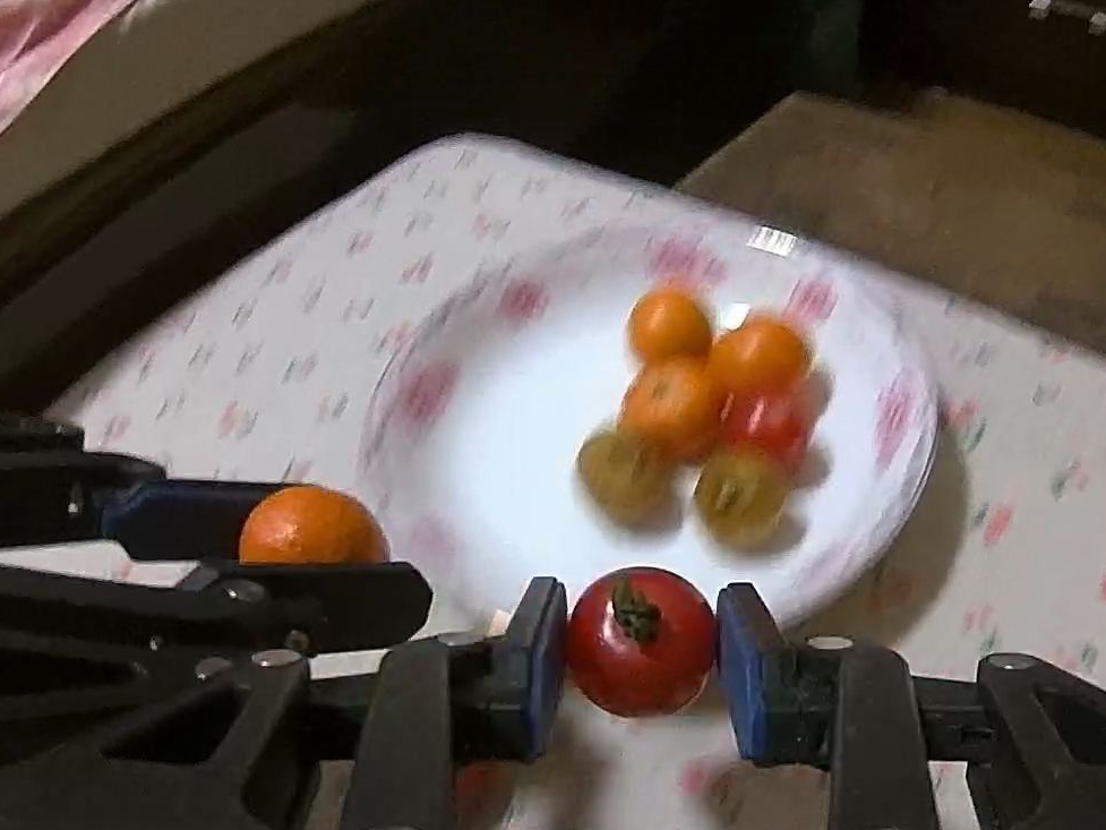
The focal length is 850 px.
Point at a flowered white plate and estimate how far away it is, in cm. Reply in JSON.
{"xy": [480, 418], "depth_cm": 29.9}
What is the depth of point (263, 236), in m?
0.442
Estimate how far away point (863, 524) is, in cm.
23.3
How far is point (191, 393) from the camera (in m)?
0.339
